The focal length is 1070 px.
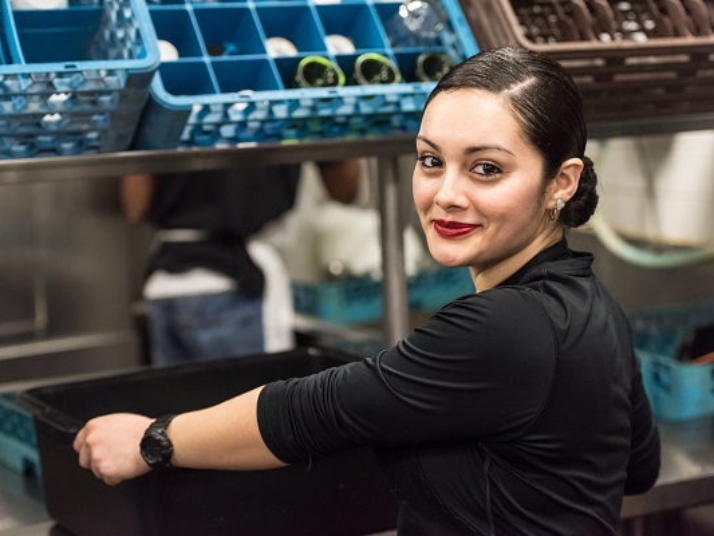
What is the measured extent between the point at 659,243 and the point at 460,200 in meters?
2.03

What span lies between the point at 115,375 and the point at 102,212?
6.97 feet

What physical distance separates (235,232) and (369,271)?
0.54 m

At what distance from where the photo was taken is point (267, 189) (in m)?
3.25

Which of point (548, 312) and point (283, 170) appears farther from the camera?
point (283, 170)

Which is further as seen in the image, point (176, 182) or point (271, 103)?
point (176, 182)

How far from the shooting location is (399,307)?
1948 mm

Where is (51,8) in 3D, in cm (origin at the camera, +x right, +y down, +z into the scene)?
(-47, -40, 164)

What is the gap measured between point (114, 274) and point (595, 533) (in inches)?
112

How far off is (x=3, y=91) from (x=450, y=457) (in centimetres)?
75

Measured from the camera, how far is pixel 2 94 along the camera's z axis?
1410mm

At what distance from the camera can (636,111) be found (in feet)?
6.75

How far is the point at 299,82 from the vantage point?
5.59 ft

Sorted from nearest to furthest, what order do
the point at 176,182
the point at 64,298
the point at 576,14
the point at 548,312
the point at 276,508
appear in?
1. the point at 548,312
2. the point at 276,508
3. the point at 576,14
4. the point at 176,182
5. the point at 64,298

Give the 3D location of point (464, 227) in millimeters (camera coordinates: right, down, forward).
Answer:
(136, -52, 1356)

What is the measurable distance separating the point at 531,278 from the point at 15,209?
272 cm

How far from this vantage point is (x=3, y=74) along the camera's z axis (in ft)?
4.55

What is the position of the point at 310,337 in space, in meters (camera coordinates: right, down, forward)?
(-0.16, 0.23, 3.53)

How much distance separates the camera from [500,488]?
4.26 ft

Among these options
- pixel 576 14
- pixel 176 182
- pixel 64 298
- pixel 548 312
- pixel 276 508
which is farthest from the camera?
pixel 64 298

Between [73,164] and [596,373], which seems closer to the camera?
[596,373]

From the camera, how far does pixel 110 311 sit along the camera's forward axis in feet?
12.8

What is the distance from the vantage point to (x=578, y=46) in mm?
1748
